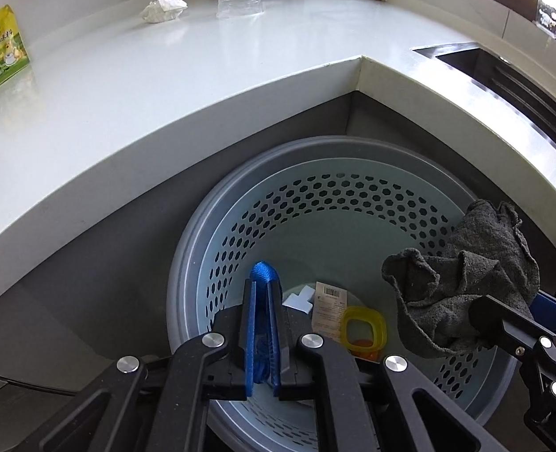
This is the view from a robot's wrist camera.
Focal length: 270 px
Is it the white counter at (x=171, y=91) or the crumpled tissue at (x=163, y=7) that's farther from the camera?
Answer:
The crumpled tissue.
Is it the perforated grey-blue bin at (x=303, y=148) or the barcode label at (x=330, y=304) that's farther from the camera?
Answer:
The barcode label.
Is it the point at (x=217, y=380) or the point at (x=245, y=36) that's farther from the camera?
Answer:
The point at (x=245, y=36).
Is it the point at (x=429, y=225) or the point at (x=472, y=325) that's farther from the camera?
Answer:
The point at (x=429, y=225).
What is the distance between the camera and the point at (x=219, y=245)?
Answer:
0.201 m.
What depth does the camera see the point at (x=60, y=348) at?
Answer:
0.154 m.
